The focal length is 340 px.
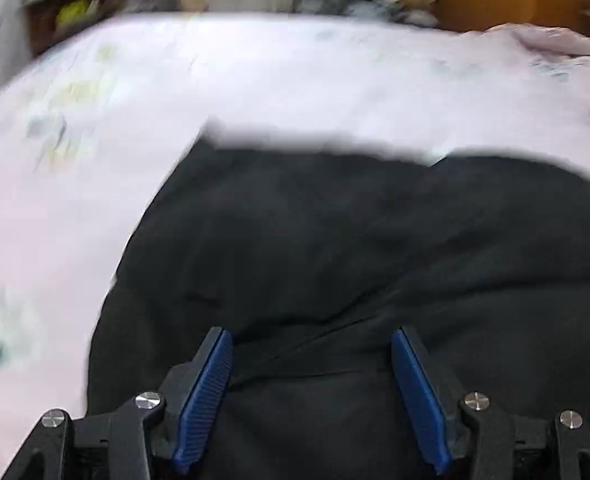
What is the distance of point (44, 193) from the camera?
247mm

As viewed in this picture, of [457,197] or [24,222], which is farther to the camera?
[24,222]

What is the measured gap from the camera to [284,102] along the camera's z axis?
1.308 ft

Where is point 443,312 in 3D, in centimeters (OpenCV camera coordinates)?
(6.0, 2.9, 12.7)

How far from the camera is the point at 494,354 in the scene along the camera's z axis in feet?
0.364

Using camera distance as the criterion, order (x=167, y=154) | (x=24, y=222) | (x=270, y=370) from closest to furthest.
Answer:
(x=270, y=370), (x=24, y=222), (x=167, y=154)

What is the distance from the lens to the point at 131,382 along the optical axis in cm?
11.6

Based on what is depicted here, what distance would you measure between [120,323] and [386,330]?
110 mm

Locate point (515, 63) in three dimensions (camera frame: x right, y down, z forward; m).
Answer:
(0.661, -0.539, 0.777)

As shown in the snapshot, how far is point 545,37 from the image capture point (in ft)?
2.552

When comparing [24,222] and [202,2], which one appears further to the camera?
[202,2]

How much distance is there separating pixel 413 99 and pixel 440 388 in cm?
46.4

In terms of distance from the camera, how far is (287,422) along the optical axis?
10.8 centimetres

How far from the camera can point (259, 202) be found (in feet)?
0.530

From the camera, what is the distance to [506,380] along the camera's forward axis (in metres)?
0.103

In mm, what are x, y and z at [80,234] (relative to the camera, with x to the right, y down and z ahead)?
(-164, -4, 225)

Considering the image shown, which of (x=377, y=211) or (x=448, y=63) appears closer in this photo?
(x=377, y=211)

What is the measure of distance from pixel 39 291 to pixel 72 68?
18.19 inches

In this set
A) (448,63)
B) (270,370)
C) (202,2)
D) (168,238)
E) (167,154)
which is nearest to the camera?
(270,370)

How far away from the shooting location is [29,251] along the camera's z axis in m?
0.204

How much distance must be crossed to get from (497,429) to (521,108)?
0.656 metres

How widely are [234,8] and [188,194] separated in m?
1.820

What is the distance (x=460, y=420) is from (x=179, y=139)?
332 millimetres
